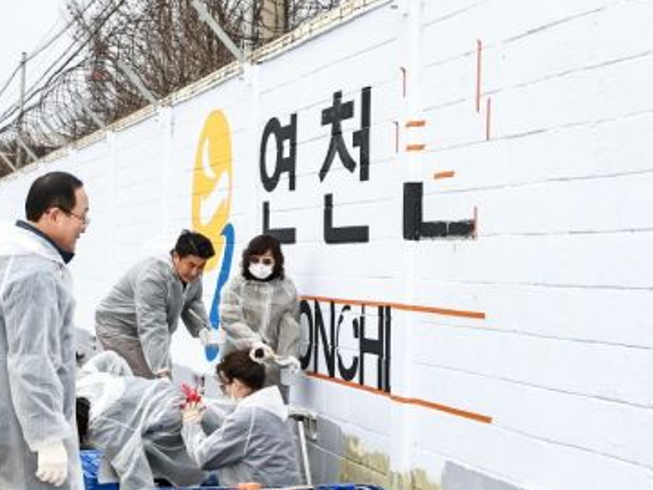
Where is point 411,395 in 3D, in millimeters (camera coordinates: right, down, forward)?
(401, 713, 5714)

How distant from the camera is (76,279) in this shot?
49.2 ft

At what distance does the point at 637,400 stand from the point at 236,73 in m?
5.05

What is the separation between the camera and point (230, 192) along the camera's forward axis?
8614mm

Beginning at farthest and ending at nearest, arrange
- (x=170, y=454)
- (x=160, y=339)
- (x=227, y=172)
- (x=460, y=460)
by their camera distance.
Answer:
(x=227, y=172) → (x=160, y=339) → (x=170, y=454) → (x=460, y=460)

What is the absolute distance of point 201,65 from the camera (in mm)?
13089

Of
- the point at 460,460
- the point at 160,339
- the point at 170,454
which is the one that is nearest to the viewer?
the point at 460,460

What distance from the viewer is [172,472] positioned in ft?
20.4

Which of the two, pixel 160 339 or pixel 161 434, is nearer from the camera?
pixel 161 434

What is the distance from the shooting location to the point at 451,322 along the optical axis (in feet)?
17.5

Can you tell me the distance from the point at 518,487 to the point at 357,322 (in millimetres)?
1824

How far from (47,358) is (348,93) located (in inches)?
111

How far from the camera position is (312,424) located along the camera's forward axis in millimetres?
7096

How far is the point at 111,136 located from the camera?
41.8 feet

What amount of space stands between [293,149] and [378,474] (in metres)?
2.25

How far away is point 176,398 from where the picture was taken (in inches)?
241

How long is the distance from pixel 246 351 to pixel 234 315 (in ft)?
3.06

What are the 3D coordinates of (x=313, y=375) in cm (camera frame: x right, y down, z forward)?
(-8, 77, 709)

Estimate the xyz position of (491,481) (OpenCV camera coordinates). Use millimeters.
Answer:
(675, 976, 4974)

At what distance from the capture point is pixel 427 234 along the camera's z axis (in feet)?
18.3

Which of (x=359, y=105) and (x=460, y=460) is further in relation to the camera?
(x=359, y=105)

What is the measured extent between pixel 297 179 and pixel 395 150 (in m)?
1.52

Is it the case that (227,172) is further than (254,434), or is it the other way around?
(227,172)
